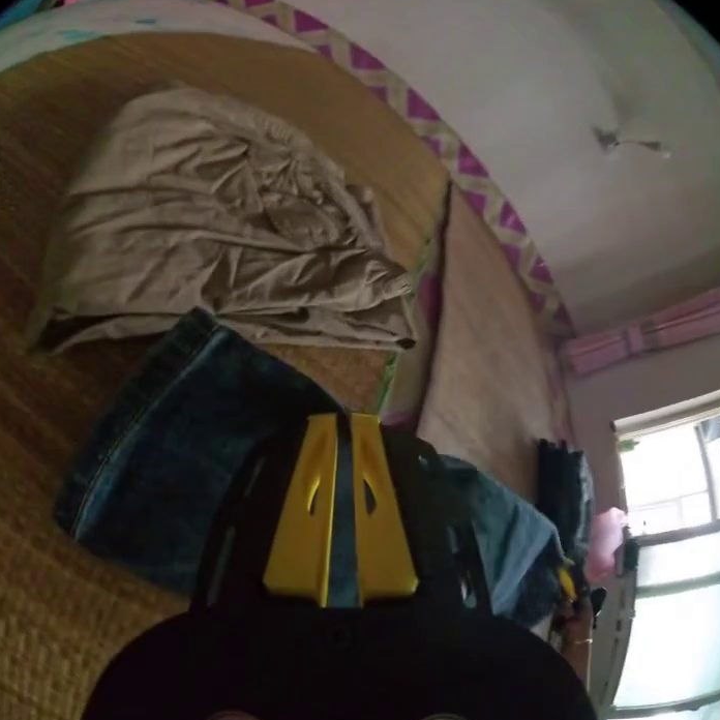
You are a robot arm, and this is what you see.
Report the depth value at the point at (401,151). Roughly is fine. approx. 100 cm
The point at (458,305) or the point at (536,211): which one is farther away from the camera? the point at (536,211)
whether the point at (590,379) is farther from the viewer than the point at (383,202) yes
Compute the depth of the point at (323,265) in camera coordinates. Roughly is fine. approx. 36 cm
